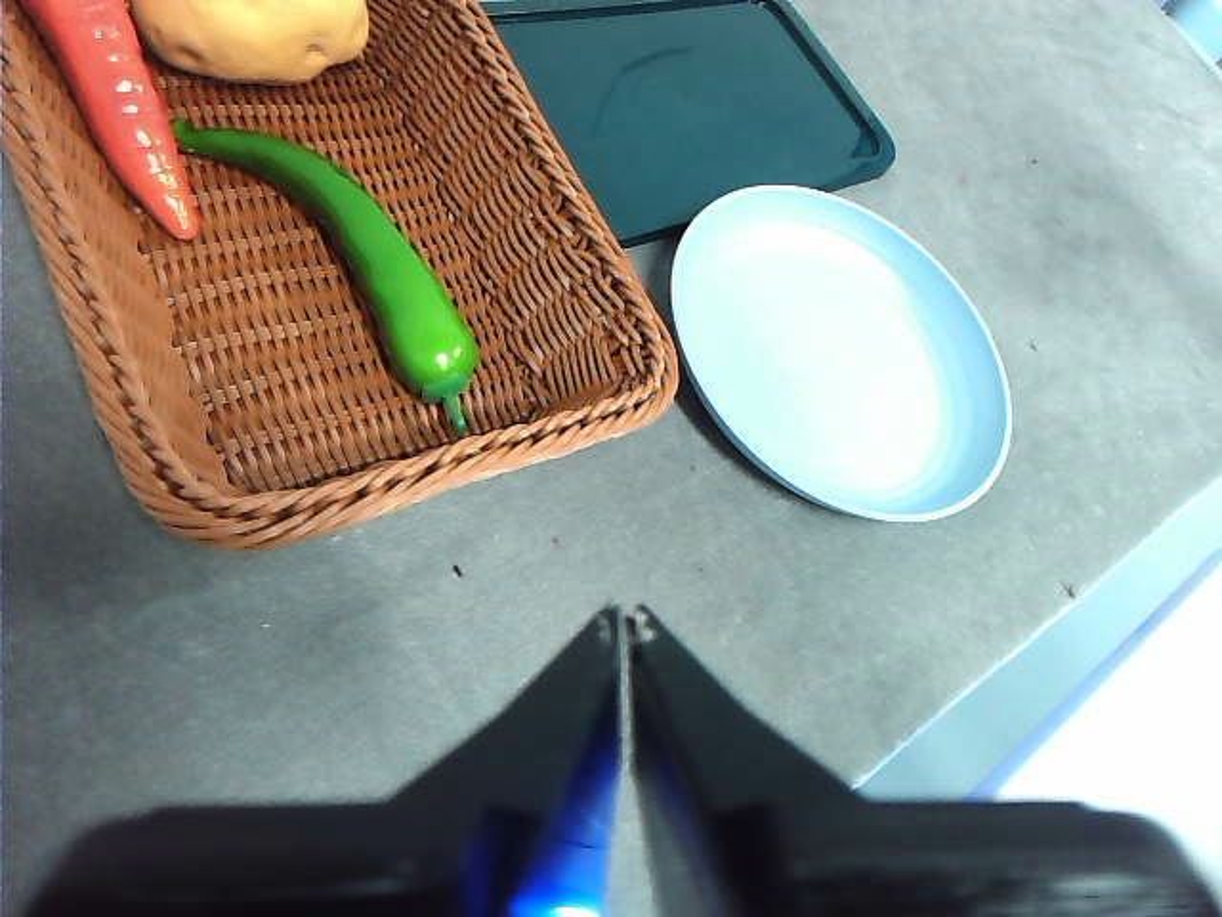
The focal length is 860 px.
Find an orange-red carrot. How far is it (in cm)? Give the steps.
Location: (121, 98)
Edges: (90, 128), (158, 93)
Size in pixels = √((158 − 90)² + (128 − 93)²) = 76 px
Real size ≈ 2.8 cm
Depth = focal length × real size / size in pixels = 860 × 2.8 / 76 = 31.7 cm
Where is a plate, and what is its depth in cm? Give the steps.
Location: (955, 480)
Edges: (697, 215), (979, 497)
Size in pixels = √((979 − 697)² + (497 − 215)²) = 399 px
Real size ≈ 19.8 cm
Depth = focal length × real size / size in pixels = 860 × 19.8 / 399 = 42.7 cm
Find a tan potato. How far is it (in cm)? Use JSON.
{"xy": [258, 29], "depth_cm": 35.4}
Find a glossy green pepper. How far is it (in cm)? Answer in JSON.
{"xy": [363, 249], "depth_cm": 33.5}
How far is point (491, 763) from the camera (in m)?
0.085
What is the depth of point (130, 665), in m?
0.281
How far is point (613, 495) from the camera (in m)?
0.376
